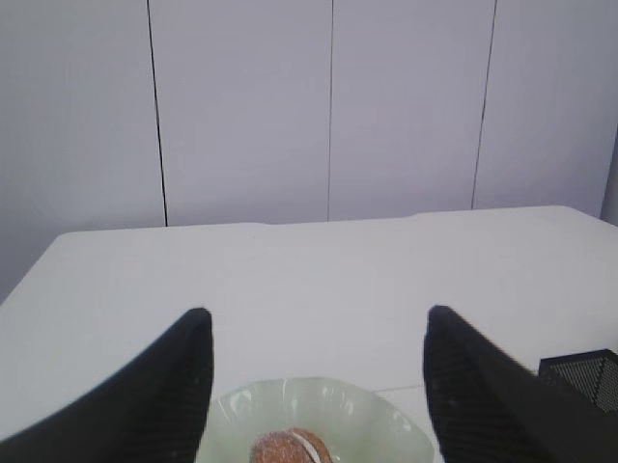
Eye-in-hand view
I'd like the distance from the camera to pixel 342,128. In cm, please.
112.2 centimetres.

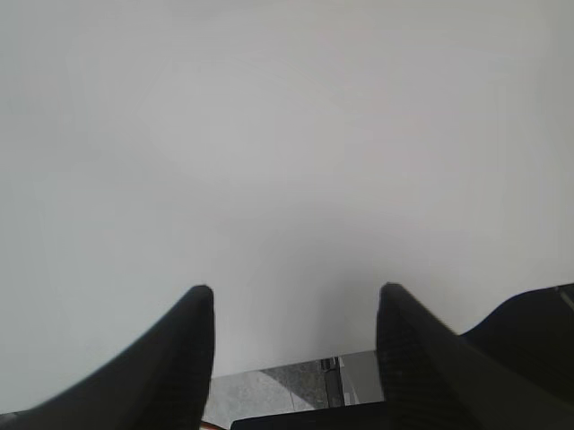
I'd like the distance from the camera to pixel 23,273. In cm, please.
34.6 centimetres.

